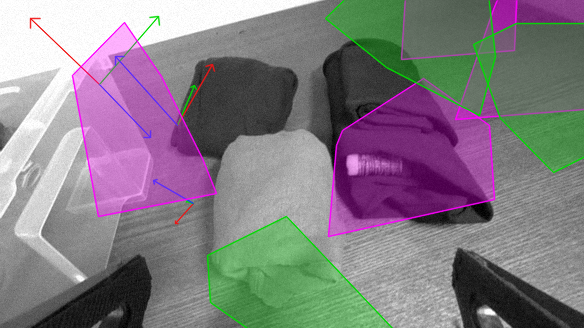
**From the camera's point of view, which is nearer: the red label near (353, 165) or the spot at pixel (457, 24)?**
the red label near (353, 165)

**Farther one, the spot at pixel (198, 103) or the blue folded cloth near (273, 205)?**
the spot at pixel (198, 103)

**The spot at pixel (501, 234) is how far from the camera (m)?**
0.229 m

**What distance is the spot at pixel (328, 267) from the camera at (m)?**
0.182 m

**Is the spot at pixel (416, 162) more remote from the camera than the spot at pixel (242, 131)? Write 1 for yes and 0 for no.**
0

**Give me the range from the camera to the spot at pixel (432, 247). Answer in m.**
0.228 m

